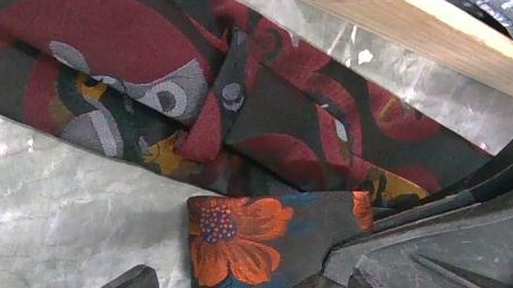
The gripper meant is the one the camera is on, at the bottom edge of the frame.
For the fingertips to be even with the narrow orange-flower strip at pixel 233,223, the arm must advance 24 millimetres.
